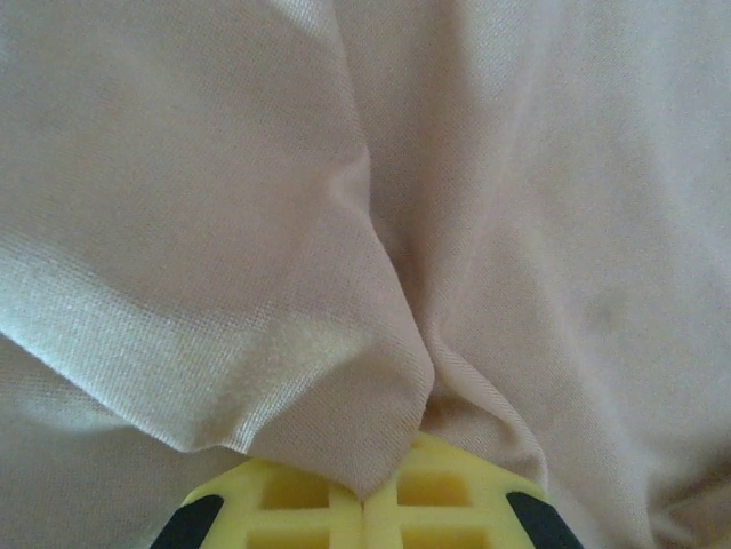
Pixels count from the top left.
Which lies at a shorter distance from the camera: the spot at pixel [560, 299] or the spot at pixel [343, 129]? The spot at pixel [343, 129]
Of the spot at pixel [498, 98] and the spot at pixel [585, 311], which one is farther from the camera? The spot at pixel [585, 311]
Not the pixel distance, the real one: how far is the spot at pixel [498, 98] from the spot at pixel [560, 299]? 5 centimeters
